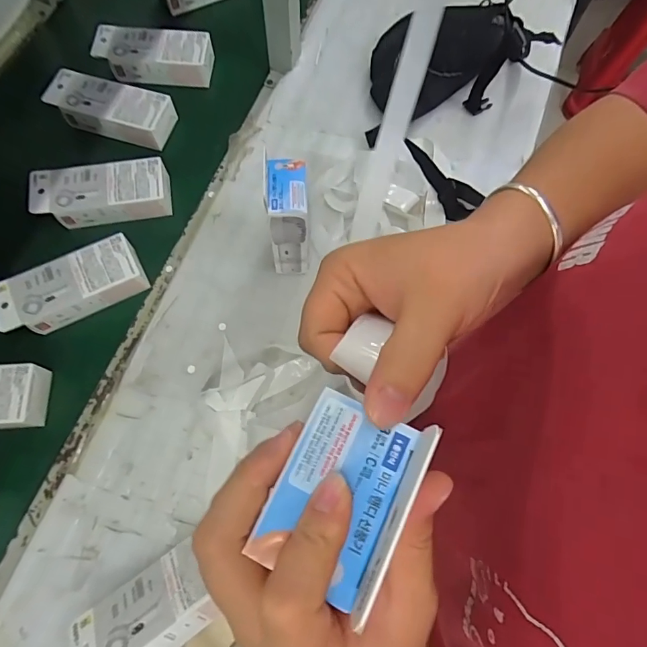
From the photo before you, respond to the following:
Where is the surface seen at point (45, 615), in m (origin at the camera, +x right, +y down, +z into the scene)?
(-0.294, 0.308, 0.462)

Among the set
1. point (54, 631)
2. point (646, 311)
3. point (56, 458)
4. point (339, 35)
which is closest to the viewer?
point (646, 311)

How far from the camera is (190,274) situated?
59.5 centimetres

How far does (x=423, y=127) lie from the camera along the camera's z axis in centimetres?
67.3

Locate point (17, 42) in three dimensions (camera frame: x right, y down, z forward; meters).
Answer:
(-0.525, -0.481, 0.750)

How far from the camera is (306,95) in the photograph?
0.681 meters

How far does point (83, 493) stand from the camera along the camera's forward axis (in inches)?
19.67

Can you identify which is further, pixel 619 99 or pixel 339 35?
pixel 339 35

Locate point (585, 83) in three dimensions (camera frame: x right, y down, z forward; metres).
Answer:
(1.004, -0.919, 1.677)

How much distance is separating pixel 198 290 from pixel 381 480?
1.565 ft

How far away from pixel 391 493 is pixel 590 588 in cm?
7.9

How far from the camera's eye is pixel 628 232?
203mm

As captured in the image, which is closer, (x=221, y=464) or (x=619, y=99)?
(x=619, y=99)

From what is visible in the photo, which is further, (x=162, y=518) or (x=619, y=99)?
(x=162, y=518)

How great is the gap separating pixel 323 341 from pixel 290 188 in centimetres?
30.6

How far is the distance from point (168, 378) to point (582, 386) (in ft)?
1.535

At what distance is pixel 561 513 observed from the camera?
17.9cm

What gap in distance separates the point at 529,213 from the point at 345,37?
656 mm

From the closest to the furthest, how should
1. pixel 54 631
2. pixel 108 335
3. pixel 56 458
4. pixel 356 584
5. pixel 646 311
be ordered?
pixel 356 584, pixel 646 311, pixel 54 631, pixel 56 458, pixel 108 335

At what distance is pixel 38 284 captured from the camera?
1.793 feet

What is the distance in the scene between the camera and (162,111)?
0.636 m

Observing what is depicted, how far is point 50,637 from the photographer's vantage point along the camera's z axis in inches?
17.87

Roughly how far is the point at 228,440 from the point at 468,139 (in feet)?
1.849
